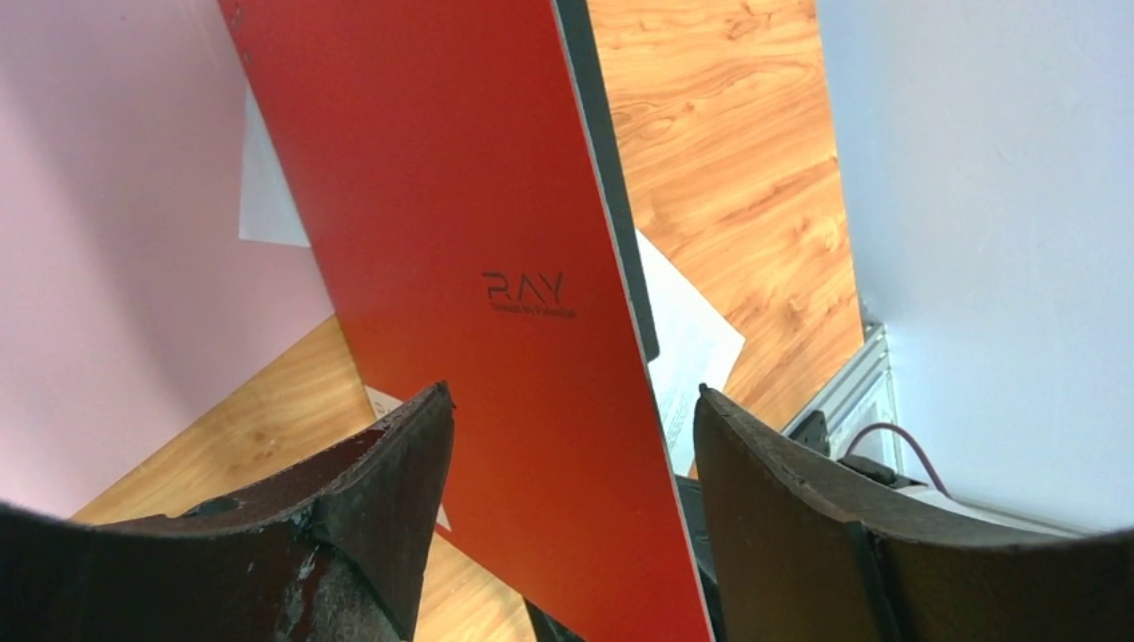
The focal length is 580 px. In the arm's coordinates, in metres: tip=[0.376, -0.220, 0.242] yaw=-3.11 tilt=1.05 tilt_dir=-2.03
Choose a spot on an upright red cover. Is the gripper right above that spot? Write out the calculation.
Upright red cover: pixel (455, 201)
Going straight down, the gripper lands at: (314, 346)
Offset right in the picture: about -0.004 m
Offset up in the picture: about 0.057 m
Picture right, in the arm's axes = (cos(yaw), sin(yaw)) = (cos(-3.11), sin(-3.11)) = (-1.000, -0.032)
Picture up, in the arm's axes = (-sin(yaw), cos(yaw)) = (0.032, -1.000)
Move = offset right * picture right + offset up * picture up = -0.004 * (-1.000, -0.032) + 0.057 * (0.032, -1.000) = (0.006, -0.057) m
Target = tip + move = (0.376, -0.220) + (0.006, -0.057) = (0.382, -0.277) m
Length of the move = sqrt(0.006^2 + (-0.057)^2) = 0.057 m
Lined up (within 0.02 m)? 0.057 >= 0.02, so no
